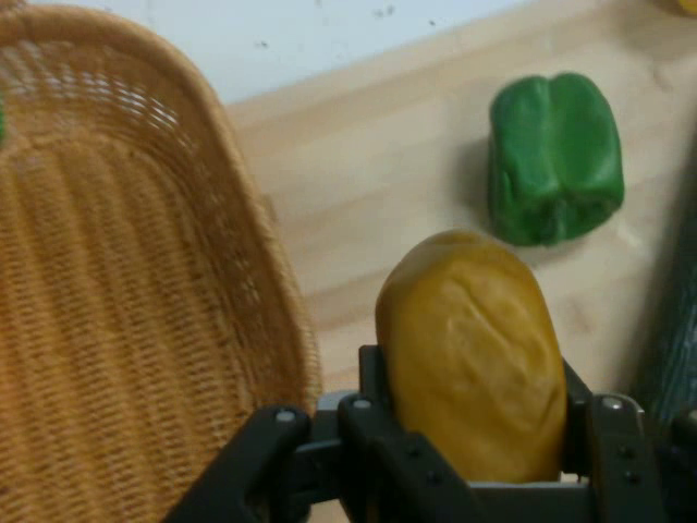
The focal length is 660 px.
What's the depth to point (218, 413)? Use inches. No need to be exact. Number only.
14
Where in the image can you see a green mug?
no green mug in view
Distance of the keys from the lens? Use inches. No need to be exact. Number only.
not found
Distance from the yellow-orange potato located at (474, 353) to point (109, 137)? Use inches. No need to be exact. Number only.
13
